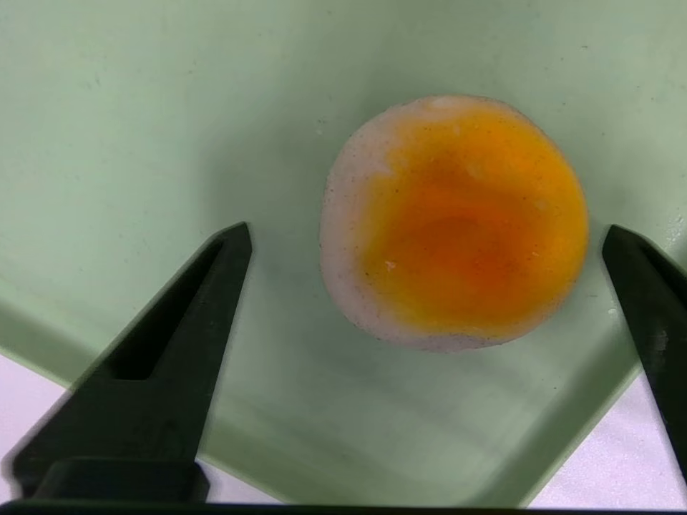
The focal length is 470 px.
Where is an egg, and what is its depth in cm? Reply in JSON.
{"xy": [456, 213], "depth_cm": 10.5}
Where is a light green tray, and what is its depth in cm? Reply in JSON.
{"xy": [141, 122], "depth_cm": 13.6}
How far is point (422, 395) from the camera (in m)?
0.153
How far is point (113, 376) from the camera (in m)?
0.073
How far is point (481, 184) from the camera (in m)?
0.103
